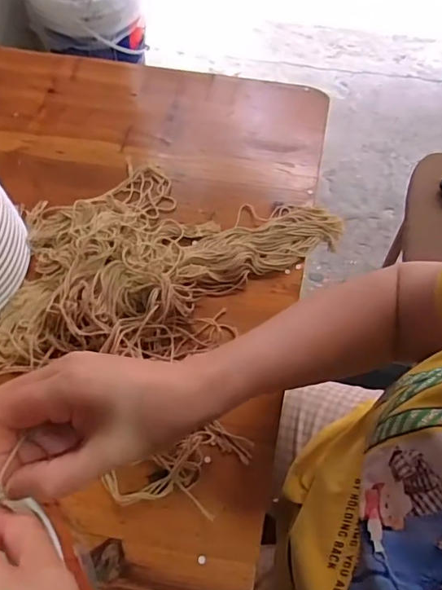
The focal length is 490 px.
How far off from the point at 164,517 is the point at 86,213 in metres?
0.292

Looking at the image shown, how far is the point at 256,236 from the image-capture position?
1.582ft

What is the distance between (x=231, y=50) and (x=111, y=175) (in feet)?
4.421

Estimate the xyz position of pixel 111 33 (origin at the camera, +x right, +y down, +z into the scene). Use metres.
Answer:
(-0.283, -0.678, 1.288)

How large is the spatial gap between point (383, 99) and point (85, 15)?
2.980 ft

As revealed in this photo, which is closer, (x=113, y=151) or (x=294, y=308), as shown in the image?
(x=294, y=308)

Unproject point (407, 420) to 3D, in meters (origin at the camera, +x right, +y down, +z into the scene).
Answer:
(0.112, 0.076, 0.291)

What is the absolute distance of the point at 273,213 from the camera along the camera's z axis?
1.668ft

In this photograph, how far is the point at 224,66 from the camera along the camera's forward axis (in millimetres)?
1645

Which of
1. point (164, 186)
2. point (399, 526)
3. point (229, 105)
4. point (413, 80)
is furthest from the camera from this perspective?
point (413, 80)

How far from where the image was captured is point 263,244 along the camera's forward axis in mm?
480

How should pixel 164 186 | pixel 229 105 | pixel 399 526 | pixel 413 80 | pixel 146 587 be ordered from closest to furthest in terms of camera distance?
pixel 399 526
pixel 146 587
pixel 164 186
pixel 229 105
pixel 413 80

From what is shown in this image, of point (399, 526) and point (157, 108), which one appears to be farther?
point (157, 108)

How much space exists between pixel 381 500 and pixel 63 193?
1.417ft

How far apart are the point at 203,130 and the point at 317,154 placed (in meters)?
0.132

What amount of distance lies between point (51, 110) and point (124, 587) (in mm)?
508

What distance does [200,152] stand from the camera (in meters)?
0.553

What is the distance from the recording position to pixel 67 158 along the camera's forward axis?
553 millimetres

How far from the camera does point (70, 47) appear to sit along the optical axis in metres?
1.321

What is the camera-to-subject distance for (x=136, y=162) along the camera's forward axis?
53.6 centimetres

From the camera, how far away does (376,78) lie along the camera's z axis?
158.7 cm

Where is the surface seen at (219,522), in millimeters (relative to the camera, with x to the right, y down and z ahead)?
(-1, 176, 376)

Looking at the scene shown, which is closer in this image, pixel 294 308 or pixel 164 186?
pixel 294 308
